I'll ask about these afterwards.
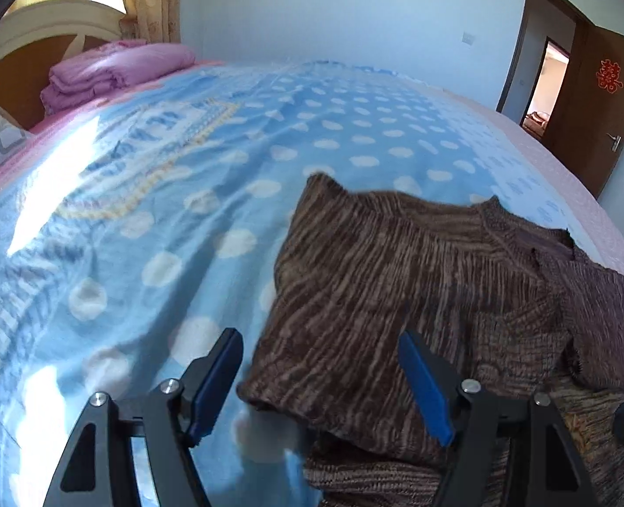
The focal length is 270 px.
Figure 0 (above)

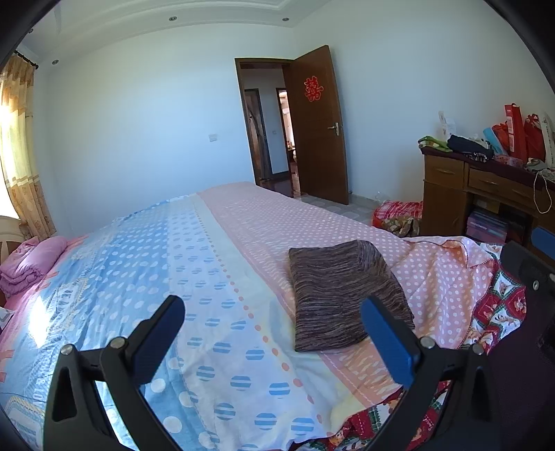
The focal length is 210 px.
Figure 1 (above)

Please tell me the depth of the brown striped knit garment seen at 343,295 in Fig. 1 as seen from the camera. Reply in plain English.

Relative to the camera, the brown striped knit garment seen at 343,295 in Fig. 1 sits at a depth of 33.6 cm.

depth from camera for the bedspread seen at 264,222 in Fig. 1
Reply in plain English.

The distance from the camera to the bedspread seen at 264,222 in Fig. 1 is 77.4 cm.

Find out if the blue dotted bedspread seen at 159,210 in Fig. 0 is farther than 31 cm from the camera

No

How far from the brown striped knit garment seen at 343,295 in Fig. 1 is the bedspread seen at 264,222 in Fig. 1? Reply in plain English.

Taking depth into account, the bedspread seen at 264,222 in Fig. 1 and the brown striped knit garment seen at 343,295 in Fig. 1 are 48.7 cm apart.

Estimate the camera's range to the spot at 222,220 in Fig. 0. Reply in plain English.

Looking through the camera, the spot at 222,220 in Fig. 0 is about 18.6 cm away.

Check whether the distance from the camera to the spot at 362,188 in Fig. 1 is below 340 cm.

Yes

